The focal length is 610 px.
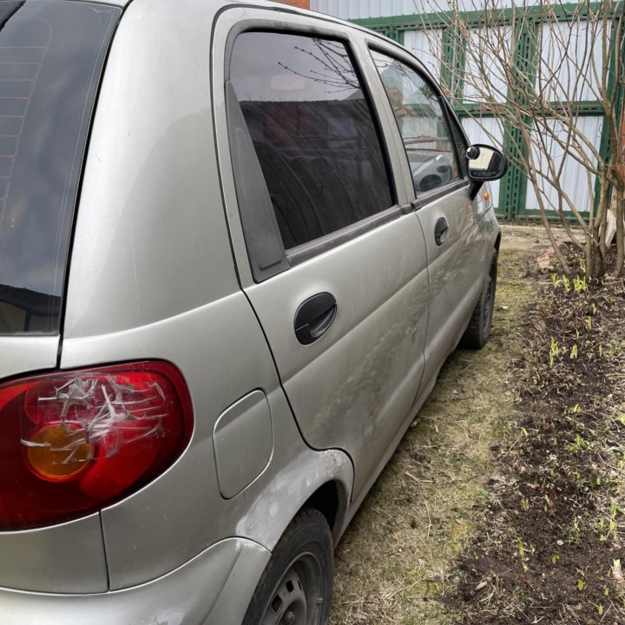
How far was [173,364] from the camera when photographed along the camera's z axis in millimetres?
1144

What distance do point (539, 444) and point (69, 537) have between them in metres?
2.63

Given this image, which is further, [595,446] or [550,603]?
[595,446]

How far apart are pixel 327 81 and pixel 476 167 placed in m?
1.85

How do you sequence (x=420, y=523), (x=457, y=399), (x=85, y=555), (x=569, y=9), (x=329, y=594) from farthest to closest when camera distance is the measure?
(x=569, y=9) → (x=457, y=399) → (x=420, y=523) → (x=329, y=594) → (x=85, y=555)

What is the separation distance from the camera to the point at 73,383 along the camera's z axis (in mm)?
1052

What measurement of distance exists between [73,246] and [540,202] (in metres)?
5.16

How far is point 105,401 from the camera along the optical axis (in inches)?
42.3

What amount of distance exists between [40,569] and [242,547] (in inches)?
16.2

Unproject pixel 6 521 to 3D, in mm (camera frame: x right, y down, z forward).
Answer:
(-537, 366, 1073)

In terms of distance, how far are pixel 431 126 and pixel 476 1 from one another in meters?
5.48

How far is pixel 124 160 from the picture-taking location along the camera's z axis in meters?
1.14

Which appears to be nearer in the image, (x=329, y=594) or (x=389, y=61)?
(x=329, y=594)

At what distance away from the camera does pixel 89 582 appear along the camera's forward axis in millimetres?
1082

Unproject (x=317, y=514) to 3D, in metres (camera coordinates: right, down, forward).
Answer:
(0.01, 0.56, 1.69)

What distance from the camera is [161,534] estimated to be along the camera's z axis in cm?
114

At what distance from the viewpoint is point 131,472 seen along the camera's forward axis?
1095 mm

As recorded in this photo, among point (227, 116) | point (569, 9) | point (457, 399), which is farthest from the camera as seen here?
point (569, 9)

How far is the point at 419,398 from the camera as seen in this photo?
9.39ft

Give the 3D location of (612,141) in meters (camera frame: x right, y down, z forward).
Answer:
(2.44, -1.39, 4.98)

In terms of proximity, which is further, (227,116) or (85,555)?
(227,116)

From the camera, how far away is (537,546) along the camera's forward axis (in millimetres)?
2465

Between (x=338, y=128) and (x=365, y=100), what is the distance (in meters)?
0.31
